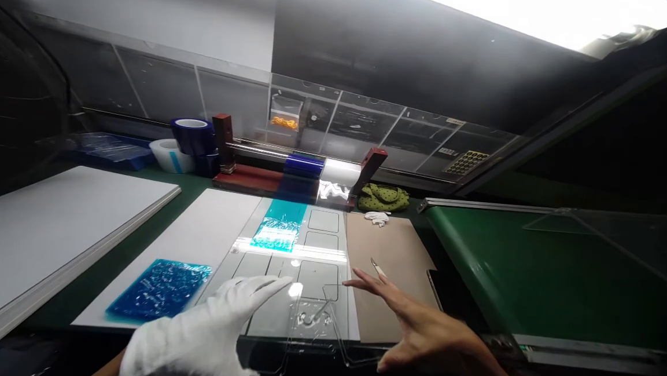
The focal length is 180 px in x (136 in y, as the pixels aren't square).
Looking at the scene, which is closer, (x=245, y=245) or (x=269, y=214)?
(x=245, y=245)

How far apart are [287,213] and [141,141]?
719 millimetres

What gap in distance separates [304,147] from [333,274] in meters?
0.599

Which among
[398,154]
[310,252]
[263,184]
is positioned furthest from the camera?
[398,154]

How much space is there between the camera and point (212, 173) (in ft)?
2.293

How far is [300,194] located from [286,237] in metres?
0.212

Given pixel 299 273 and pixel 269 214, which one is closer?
pixel 299 273

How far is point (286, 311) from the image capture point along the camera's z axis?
0.407 meters

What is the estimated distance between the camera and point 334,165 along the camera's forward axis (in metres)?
0.642

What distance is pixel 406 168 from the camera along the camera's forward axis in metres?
0.822

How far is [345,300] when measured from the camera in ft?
1.548

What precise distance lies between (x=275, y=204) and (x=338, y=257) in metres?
0.314

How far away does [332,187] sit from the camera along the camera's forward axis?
26.41 inches

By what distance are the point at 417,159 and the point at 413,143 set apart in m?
0.104

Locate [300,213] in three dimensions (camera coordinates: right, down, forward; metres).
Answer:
(-0.122, 0.123, 0.640)

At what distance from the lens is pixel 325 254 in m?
0.561

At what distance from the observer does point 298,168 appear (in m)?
0.654

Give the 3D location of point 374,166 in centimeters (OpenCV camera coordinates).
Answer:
(14.0, -10.0, 63.8)

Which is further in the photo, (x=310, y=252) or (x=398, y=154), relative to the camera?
(x=398, y=154)

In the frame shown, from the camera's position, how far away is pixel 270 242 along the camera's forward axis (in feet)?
1.774

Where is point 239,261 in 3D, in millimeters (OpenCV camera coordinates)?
(-258, 269, 472)

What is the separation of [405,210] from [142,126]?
1279 millimetres

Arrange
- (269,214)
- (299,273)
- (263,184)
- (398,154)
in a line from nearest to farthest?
(299,273), (269,214), (263,184), (398,154)
